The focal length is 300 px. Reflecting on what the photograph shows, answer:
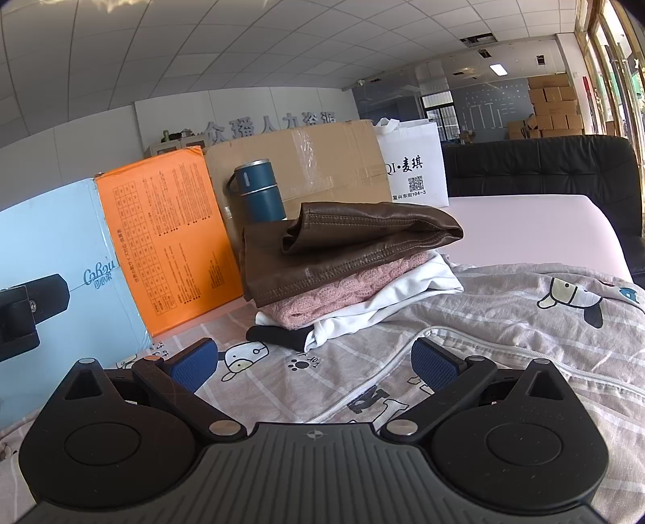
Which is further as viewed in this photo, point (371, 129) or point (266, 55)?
point (266, 55)

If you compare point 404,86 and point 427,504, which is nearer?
point 427,504

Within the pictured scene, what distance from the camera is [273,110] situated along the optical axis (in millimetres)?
4488

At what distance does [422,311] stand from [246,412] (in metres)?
0.192

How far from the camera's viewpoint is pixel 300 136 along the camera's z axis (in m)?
0.570

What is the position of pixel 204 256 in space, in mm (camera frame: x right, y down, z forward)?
(-185, -22, 496)

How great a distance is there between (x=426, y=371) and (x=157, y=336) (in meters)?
0.459

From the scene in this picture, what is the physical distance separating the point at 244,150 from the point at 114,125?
3856 mm

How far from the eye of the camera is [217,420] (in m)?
0.060

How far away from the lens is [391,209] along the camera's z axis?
0.300 m

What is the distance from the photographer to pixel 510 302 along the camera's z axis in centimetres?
23.6

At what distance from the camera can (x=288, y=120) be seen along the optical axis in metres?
4.691

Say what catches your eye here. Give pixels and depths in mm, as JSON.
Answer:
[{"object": "pink knit sweater", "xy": [339, 290], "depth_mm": 319}, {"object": "orange box", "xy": [165, 234], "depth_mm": 455}, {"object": "white garment", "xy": [403, 298], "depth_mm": 316}, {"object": "blue thermos", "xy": [260, 194], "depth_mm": 465}, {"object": "printed sheet", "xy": [504, 323], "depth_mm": 219}, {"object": "white paper bag", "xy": [415, 169], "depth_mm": 772}]

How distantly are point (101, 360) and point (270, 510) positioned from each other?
1.400ft

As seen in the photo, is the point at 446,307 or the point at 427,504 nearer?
the point at 427,504

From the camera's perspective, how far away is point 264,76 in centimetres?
384.2

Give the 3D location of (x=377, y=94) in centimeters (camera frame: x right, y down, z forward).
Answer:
(133.2, -357.6, 535.8)

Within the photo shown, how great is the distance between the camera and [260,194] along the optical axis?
1.528ft
